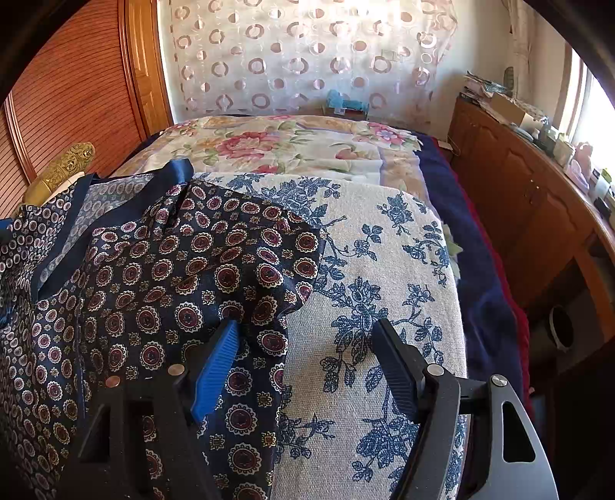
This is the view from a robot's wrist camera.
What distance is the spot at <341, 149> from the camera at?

approx. 850 millimeters

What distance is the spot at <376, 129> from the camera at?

approx. 1002 millimeters

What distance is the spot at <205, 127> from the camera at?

approx. 1003 millimeters

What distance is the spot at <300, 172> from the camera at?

approx. 711 millimeters

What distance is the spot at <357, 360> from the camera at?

approx. 119 millimeters

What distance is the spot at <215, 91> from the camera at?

approx. 1486 millimeters

